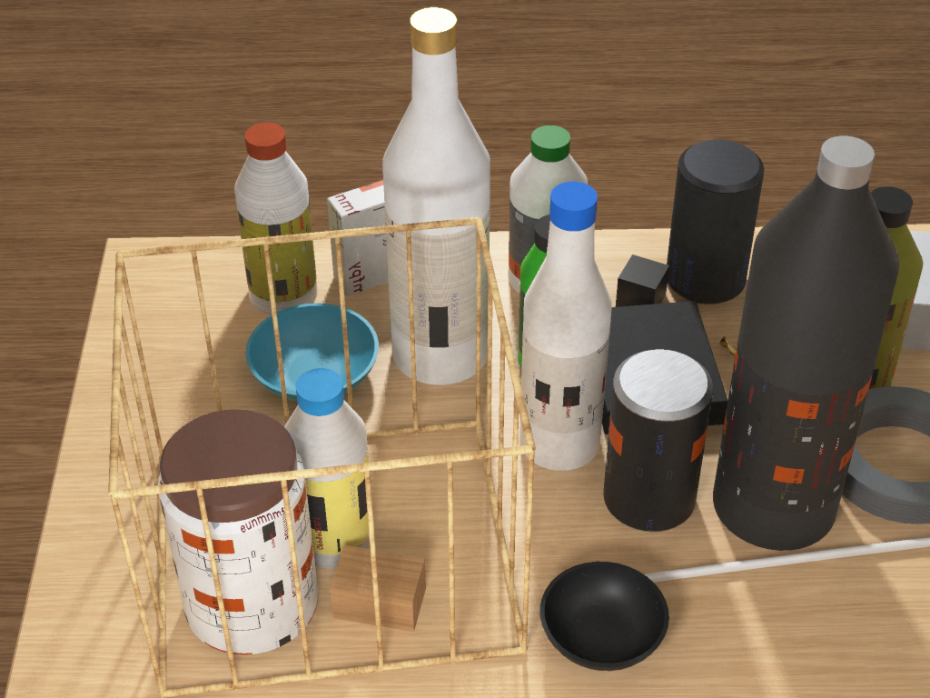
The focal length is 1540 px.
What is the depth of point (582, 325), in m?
1.03
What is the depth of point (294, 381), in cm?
118.7
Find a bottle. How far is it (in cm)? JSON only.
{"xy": [567, 336], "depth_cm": 103.2}
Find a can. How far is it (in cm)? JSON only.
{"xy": [714, 220], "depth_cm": 118.9}
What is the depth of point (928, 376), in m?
1.19
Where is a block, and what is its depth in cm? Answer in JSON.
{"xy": [392, 583], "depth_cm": 101.1}
